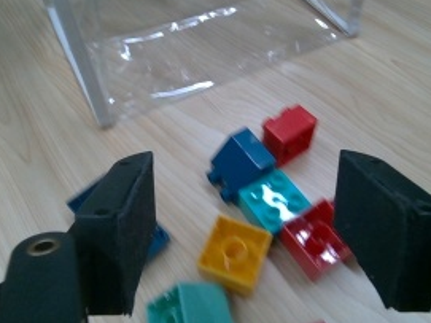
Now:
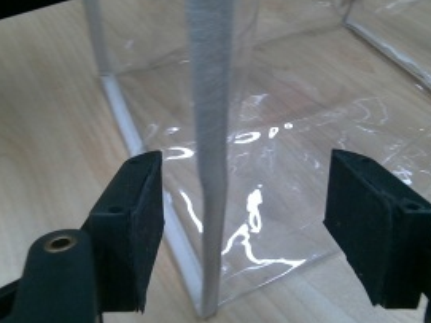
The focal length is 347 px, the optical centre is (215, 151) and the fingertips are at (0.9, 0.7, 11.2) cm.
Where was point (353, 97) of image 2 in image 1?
[235, 3]
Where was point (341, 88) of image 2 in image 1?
out of view
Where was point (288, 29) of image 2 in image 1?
out of view
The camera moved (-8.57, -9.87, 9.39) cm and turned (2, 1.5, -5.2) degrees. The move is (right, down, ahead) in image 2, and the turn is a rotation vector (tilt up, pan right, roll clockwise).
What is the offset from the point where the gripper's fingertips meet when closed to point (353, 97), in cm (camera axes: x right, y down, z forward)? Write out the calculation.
Same point in image 1: (235, 3)
Lens distortion: small
Corrected for the turn = (235, 3) rotated by (-2, -1.5, 5.2) degrees = (238, 19)
Parallax in x = 238 − 353 = -115 px
Pixels from centre = 238 − 215 = 23 px
Depth = (focal length × move right − pixels from centre × move ahead) ÷ parallax = (347 × (-8.57) − 23 × 9.39) ÷ (-115) = (-2973.79 − 215.97) ÷ (-115) = -3189.76 ÷ (-115) = 27.7 cm
Right of the camera = (x − centre x) × depth ÷ focal length = (353 − 215) × 27.7 ÷ 347 = 11.0 cm
Down from the camera = (y − centre y) × depth ÷ focal length = (97 − 151) × 27.7 ÷ 347 = -4.3 cm
From the fingertips = (right, down, depth) − fingertips = (11.0, -4.3, 27.7) − (0.9, 0.7, 11.2) = (10.1, -5.0, 16.5) cm
Would the fingertips close on that exact spot? no
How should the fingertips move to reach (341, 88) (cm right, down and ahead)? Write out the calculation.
Same point in image 1: out of view, so can't triangulate
Depth ≈ 28.3 cm
Right of the camera = (x − centre x) × depth ÷ focal length = (341 − 215) × 28.3 ÷ 347 = 10.3 cm
Down from the camera = (y − centre y) × depth ÷ focal length = (88 − 151) × 28.3 ÷ 347 = -5.1 cm
From the fingertips = (right, down, depth) − fingertips = (10.3, -5.1, 28.3) − (0.9, 0.7, 11.2) = (9.4, -5.8, 17.1) cm
Would the fingertips close on that exact spot? no
